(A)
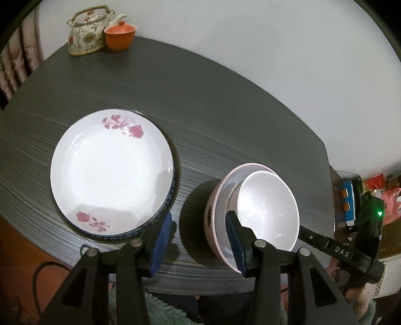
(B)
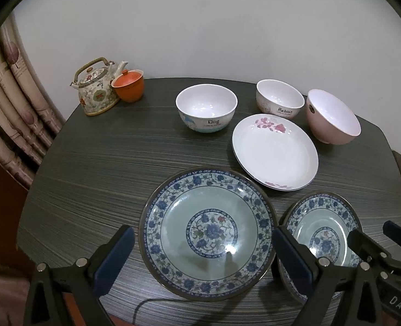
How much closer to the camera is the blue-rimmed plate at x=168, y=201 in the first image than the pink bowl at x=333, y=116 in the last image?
10 cm.
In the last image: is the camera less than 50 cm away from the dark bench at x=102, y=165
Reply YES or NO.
YES.
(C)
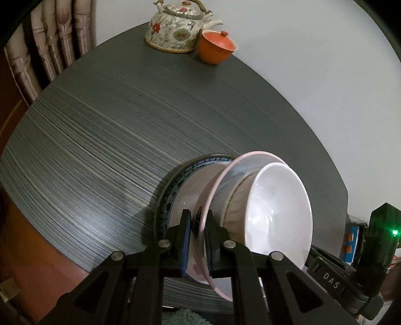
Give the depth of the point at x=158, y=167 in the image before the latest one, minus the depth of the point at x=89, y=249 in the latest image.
13 cm.
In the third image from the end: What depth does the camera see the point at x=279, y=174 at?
37 cm.
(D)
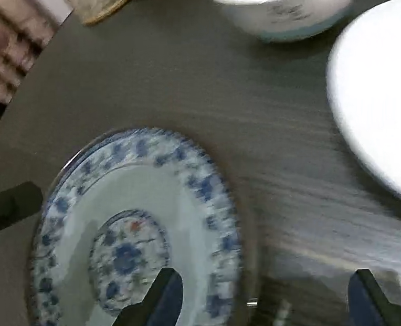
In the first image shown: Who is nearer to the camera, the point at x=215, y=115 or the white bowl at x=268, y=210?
The white bowl at x=268, y=210.
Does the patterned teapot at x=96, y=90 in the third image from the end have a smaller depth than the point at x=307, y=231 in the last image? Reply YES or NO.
NO.
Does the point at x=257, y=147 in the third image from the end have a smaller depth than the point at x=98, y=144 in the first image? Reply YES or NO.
NO.
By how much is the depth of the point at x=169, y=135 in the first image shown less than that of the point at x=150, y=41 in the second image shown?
10 cm.
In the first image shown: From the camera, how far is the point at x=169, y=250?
22 cm.
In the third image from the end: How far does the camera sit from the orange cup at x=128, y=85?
34 cm.
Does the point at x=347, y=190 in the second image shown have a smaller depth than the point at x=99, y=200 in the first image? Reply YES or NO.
NO.
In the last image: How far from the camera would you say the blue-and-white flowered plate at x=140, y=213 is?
21 cm.
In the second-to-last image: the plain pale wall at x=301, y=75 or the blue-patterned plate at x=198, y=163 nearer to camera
The blue-patterned plate.
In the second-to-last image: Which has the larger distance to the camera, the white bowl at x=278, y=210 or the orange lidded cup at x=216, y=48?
The orange lidded cup.
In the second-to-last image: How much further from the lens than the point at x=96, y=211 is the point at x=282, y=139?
17 cm.
